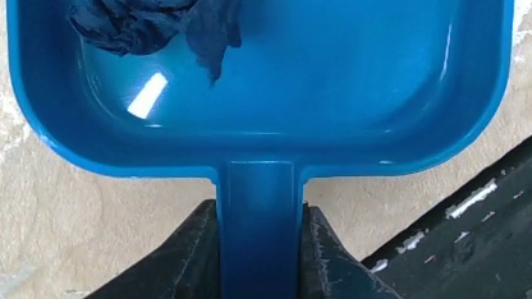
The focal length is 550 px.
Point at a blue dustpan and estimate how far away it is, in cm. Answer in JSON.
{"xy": [359, 88], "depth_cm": 15.2}
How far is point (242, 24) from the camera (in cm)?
14.8
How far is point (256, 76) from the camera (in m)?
0.151
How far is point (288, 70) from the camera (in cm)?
15.1
